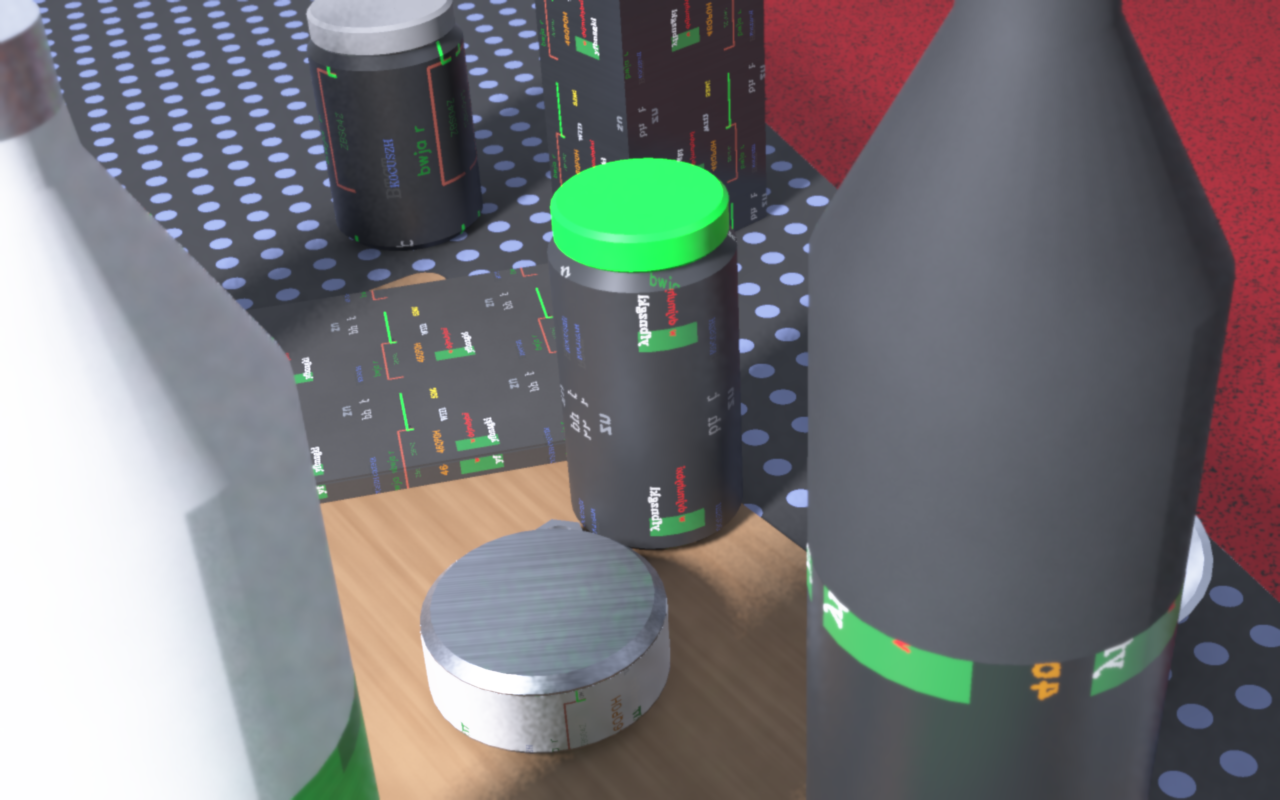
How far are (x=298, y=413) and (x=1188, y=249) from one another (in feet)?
0.577

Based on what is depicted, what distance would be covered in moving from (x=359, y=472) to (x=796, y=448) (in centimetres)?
18.1

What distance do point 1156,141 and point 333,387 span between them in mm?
478

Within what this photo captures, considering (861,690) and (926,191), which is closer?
(926,191)

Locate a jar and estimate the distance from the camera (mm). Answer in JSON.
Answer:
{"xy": [648, 351], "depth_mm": 585}

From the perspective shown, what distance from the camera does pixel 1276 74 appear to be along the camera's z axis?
275.2 cm

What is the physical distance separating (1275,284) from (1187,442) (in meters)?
1.998

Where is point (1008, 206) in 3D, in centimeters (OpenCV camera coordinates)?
(6.9, -3.6, 31.3)

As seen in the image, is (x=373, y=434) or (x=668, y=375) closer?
(x=668, y=375)

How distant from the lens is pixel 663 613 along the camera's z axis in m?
0.564

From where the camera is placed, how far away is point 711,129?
32.12 inches

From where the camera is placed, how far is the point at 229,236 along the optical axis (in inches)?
34.83

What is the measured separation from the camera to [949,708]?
36.9 cm

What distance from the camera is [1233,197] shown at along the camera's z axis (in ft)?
7.884

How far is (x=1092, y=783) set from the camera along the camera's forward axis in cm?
38.4

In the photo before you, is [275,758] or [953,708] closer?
[275,758]

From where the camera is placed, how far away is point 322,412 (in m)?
0.717

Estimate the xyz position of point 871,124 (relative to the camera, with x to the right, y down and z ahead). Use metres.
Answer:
(0.373, -0.444, 2.675)
